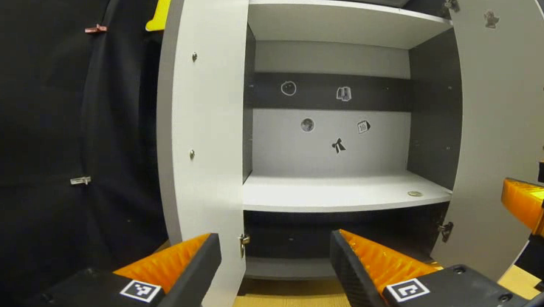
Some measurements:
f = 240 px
### Looking at this photo, what's the depth of the point at (316,117)? Give it in inches.
26.8

### I need to know: is the point at (472,125) nearer the camera than the point at (424,99) is? Write 1 for yes and 0 for no.
1

### Which is further into the scene, the point at (303,100) or the point at (117,115)?
point at (117,115)

### Can you tell if the point at (303,117) is closer to the camera than the point at (355,201)? Write 1 for yes and 0 for no.
0

